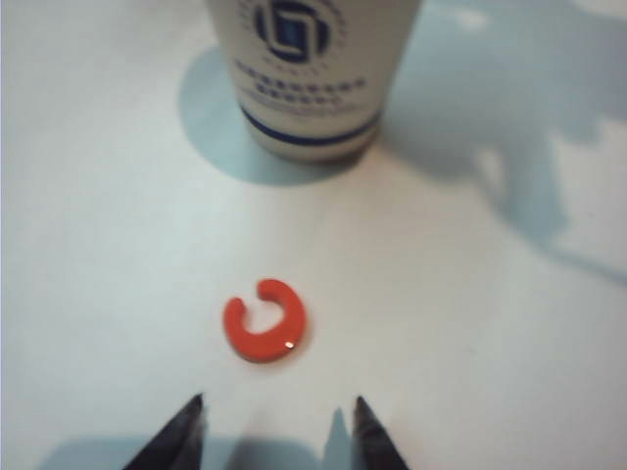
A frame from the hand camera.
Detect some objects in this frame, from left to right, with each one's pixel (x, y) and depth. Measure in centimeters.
- red C-shaped ring: [273, 344]; 12.5 cm
- white paper cup: [312, 79]; 11.8 cm

